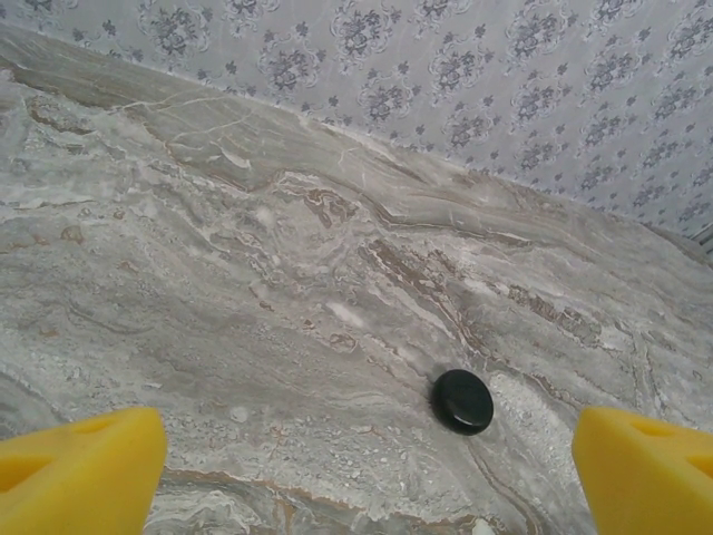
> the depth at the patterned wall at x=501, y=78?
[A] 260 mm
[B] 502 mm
[B] 502 mm
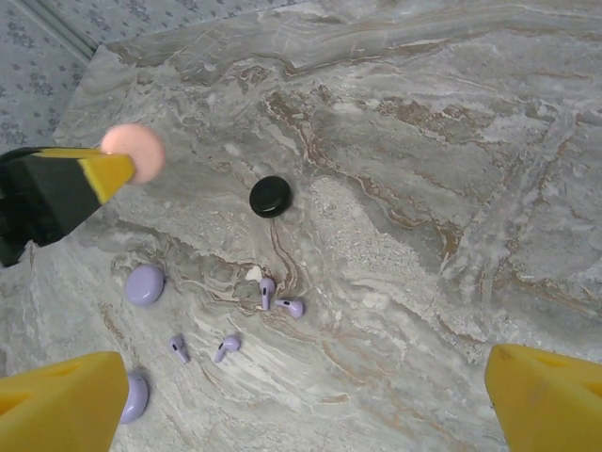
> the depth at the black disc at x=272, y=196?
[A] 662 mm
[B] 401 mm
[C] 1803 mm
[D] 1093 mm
[B] 401 mm
